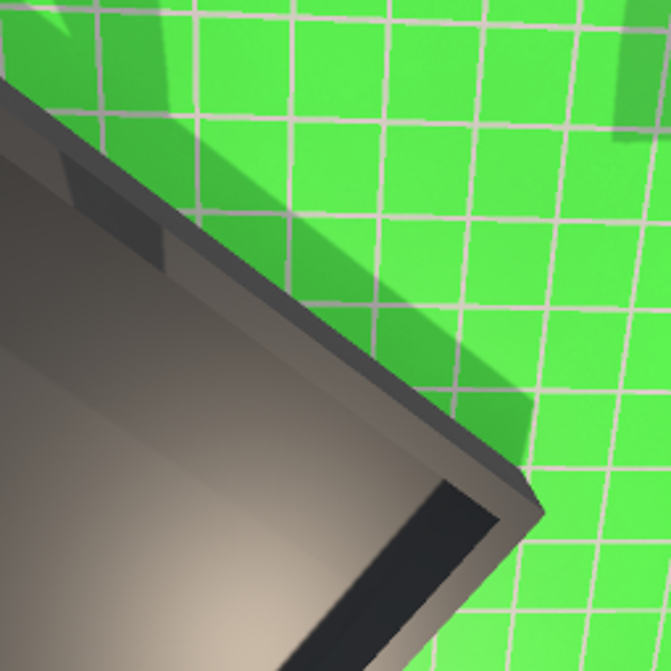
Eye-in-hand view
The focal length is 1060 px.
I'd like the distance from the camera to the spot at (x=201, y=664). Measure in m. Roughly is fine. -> roughly 0.21 m
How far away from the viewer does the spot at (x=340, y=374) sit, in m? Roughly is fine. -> roughly 0.18 m
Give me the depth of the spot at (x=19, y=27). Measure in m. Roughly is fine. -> roughly 0.18 m
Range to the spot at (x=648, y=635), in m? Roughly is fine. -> roughly 0.22 m
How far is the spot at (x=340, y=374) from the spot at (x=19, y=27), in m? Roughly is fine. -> roughly 0.08 m
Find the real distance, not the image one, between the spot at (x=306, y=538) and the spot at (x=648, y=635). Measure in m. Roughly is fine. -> roughly 0.08 m
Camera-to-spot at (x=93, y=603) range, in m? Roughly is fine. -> roughly 0.20 m
